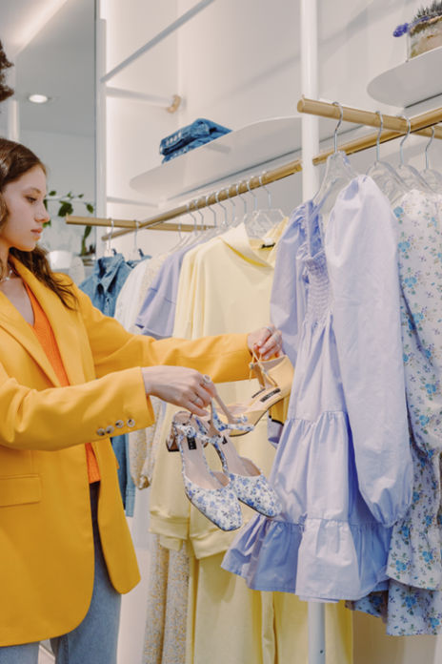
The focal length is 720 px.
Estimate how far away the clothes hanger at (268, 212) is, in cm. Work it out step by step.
Endpoints: (257, 175), (275, 227)
True span ≈ 17.6 cm
Span in the image = sqrt((275 - 257)^2 + (227 - 175)^2) = 55 px
Distance from the camera = focal length * true span / span in the image = 720 * 17.6 / 55 = 230.4 cm
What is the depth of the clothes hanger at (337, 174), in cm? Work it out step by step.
Endpoints: (344, 109), (316, 215)
True span ≈ 24.9 cm
Span in the image = sqrt((344 - 316)^2 + (215 - 109)^2) = 110 px
Distance from the camera = focal length * true span / span in the image = 720 * 24.9 / 110 = 163.0 cm
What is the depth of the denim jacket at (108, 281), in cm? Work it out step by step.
Endpoints: (120, 253), (99, 310)
True span ≈ 24.1 cm
Span in the image = sqrt((120 - 99)^2 + (310 - 253)^2) = 61 px
Distance from the camera = focal length * true span / span in the image = 720 * 24.1 / 61 = 284.5 cm
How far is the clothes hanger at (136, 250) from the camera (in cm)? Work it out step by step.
Endpoints: (138, 221), (138, 261)
True span ≈ 16.7 cm
Span in the image = 261 - 221 = 40 px
Distance from the camera = focal length * true span / span in the image = 720 * 16.7 / 40 = 300.6 cm
